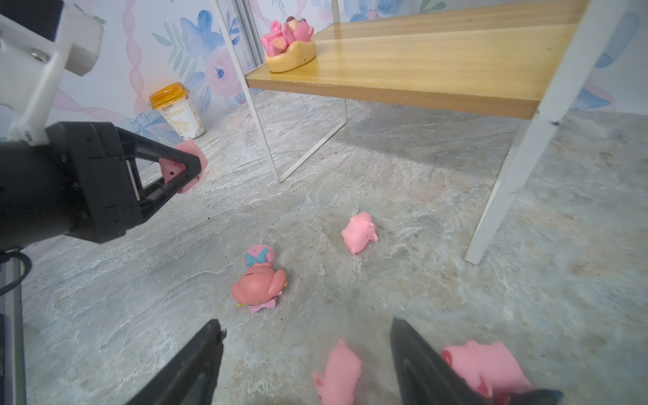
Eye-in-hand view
What's the grasp width for the small pink pig at (358, 232)? 3.8 cm.
Need depth of the small pink pig at (358, 232) from the camera. 25.7 cm.
